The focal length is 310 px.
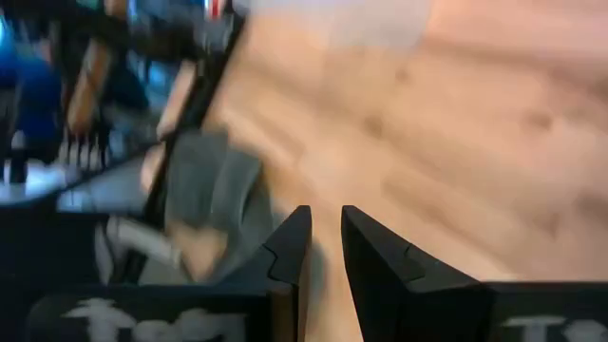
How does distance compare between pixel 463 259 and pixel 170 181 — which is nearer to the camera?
pixel 463 259

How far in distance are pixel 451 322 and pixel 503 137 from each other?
0.30 meters

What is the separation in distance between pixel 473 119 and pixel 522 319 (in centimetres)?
31.7

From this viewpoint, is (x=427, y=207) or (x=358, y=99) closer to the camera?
(x=427, y=207)

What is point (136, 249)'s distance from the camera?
73.1 centimetres

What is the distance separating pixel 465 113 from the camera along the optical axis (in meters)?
0.31

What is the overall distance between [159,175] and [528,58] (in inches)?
27.49

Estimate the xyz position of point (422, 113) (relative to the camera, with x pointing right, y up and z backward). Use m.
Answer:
(0.133, 0.065, -0.342)

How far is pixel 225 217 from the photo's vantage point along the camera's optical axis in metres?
0.49

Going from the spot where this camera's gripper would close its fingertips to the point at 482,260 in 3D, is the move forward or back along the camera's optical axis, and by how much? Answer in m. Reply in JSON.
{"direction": "forward", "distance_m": 0.175}

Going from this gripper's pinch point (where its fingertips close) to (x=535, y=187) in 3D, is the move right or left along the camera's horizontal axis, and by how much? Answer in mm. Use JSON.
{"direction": "right", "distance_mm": 192}

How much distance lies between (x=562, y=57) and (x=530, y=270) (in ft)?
0.61

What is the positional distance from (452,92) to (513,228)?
0.15 meters

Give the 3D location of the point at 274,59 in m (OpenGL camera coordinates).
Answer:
(-0.049, 0.193, -0.528)

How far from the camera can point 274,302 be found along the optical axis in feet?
0.12

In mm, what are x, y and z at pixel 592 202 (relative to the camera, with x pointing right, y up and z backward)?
(229, -24, -241)

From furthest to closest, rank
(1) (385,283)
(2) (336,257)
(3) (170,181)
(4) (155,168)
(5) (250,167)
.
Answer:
(4) (155,168) → (3) (170,181) → (5) (250,167) → (2) (336,257) → (1) (385,283)

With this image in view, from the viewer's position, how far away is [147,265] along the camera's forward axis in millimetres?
717

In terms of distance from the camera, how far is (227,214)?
0.48 m

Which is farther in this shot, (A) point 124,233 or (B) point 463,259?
(A) point 124,233

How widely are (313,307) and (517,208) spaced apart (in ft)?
0.85

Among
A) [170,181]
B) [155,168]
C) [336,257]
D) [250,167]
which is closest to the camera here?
[336,257]

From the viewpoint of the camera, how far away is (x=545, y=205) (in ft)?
0.85

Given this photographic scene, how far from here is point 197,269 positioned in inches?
22.86

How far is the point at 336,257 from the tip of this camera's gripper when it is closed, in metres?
0.29

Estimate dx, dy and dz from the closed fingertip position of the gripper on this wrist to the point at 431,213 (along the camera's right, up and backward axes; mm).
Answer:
(124, -24, -211)

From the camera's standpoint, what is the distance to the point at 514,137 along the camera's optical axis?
282mm
